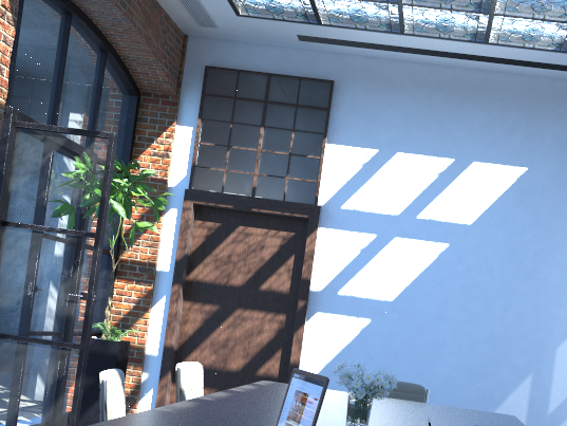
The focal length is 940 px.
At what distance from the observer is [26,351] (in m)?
7.09

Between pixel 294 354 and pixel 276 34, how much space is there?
3.14m

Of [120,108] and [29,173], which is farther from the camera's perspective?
[120,108]

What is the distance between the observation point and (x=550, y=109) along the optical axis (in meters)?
9.31

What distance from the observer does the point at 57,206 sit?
23.6 feet

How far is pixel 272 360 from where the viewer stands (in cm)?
948

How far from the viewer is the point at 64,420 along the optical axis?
698 cm

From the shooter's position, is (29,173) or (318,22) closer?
(29,173)

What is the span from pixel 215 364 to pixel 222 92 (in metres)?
2.76

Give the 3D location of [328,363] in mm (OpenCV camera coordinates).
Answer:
(452, 1505, 9330)

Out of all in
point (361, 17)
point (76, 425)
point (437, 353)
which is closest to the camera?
point (76, 425)

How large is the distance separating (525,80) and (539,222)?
1.42 metres

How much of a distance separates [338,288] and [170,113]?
2472mm

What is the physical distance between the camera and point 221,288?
31.7 ft

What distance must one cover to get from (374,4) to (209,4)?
5.25ft

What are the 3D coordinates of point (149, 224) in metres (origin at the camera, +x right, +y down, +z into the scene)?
(-1.23, 0.12, 8.80)

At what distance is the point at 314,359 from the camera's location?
936cm

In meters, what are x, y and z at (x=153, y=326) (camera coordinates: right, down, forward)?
(-1.33, 1.16, 9.66)

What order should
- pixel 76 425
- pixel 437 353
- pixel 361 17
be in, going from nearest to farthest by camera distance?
pixel 76 425
pixel 361 17
pixel 437 353

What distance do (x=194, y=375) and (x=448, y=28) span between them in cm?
421

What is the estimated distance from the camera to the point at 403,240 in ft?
30.7

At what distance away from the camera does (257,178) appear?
9.64m

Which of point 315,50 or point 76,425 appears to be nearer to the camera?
point 76,425
